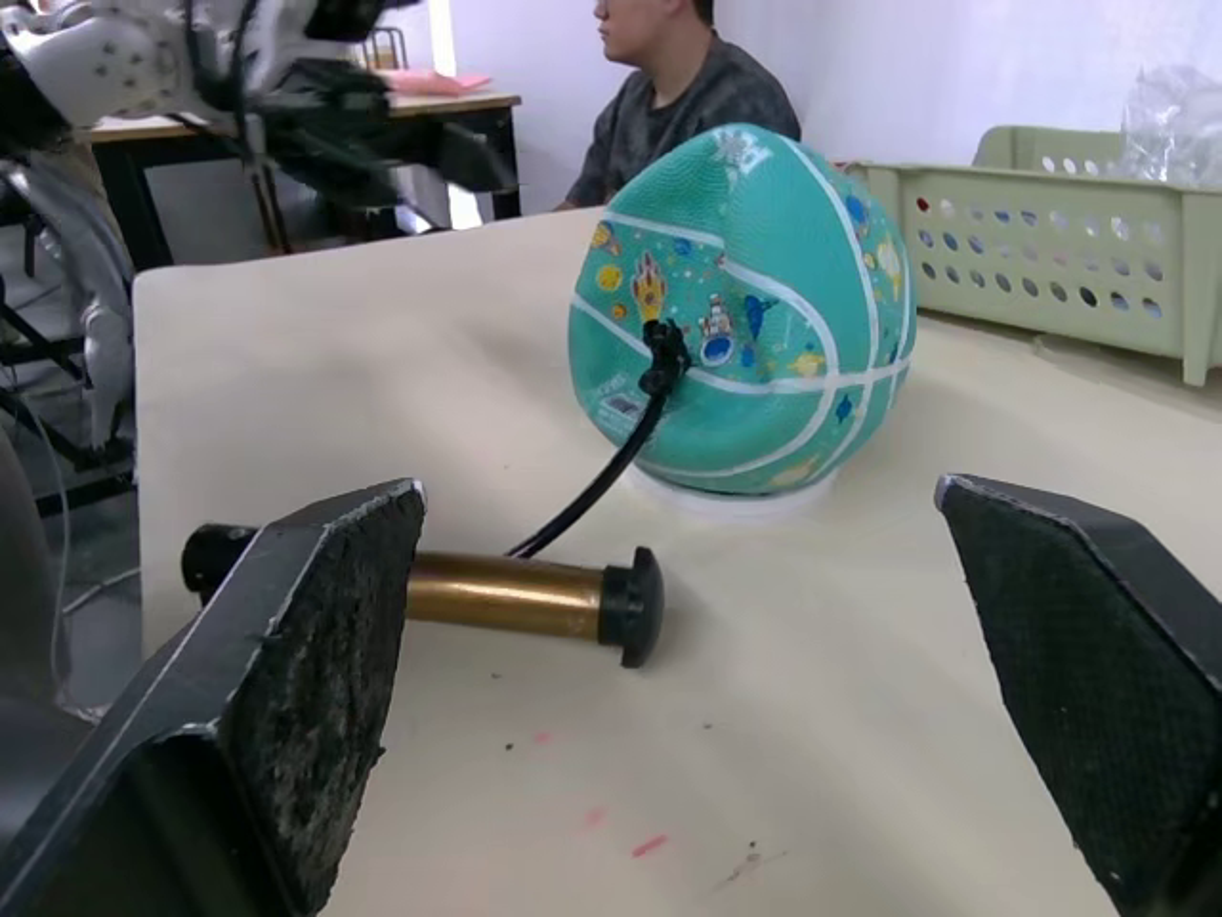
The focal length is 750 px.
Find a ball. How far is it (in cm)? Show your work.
Location: (739, 239)
Endpoints: (678, 483), (811, 152)
Apparent size = sqrt((811 - 678)^2 + (483 - 152)^2) = 357 px
Real size: about 15.7 cm
Depth = focal length * real size / apparent size = 750 * 15.7 / 357 = 33.0 cm
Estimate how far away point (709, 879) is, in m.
0.213
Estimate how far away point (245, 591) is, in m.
0.066
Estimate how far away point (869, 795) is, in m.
0.231
